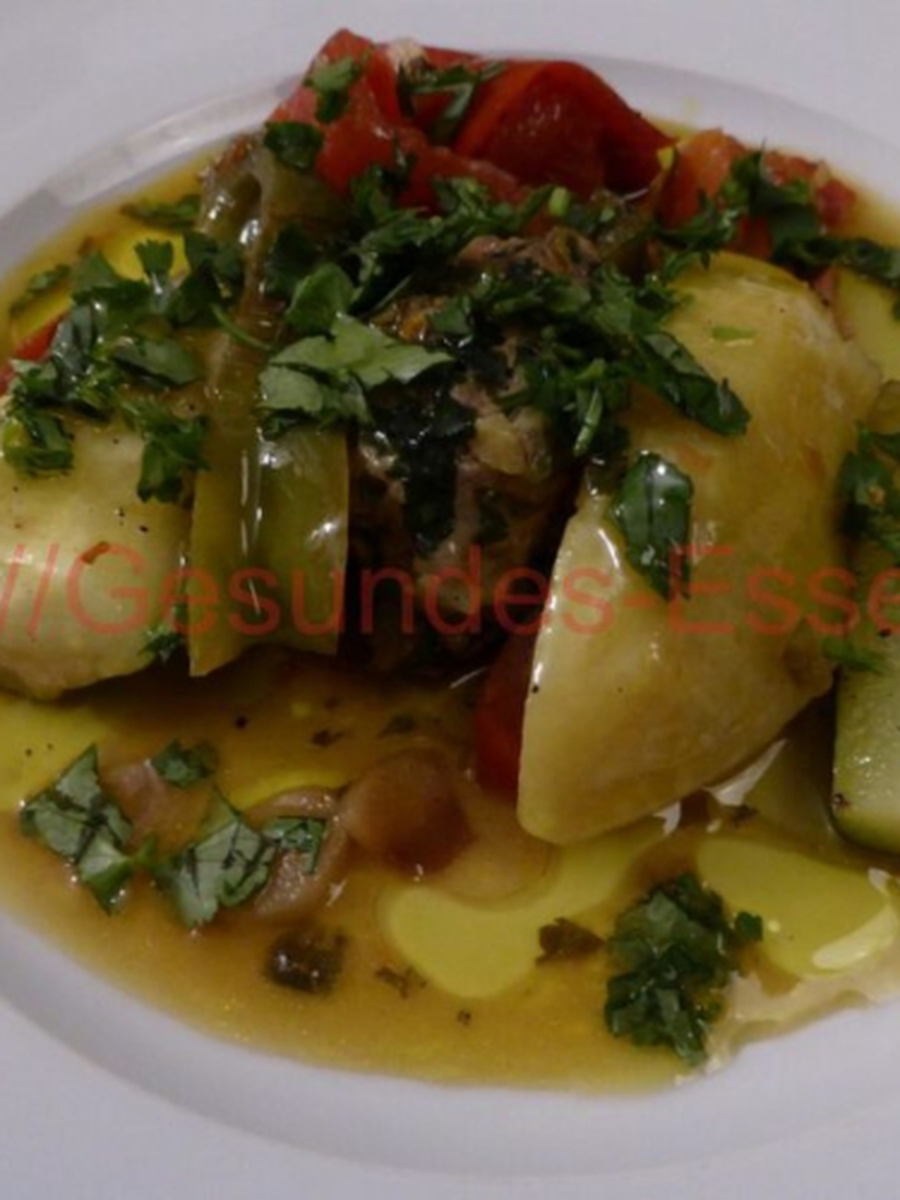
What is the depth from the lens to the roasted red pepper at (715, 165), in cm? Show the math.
Opposite edges: (670, 165), (840, 226)
Physical span across the line of sight ~ 3.4 cm
Apparent span = sqrt((840 - 670)**2 + (226 - 165)**2) = 181 px
Focal length ~ 1160 px
Depth = focal length * physical span / apparent span = 1160 * 3.4 / 181 = 21.8 cm
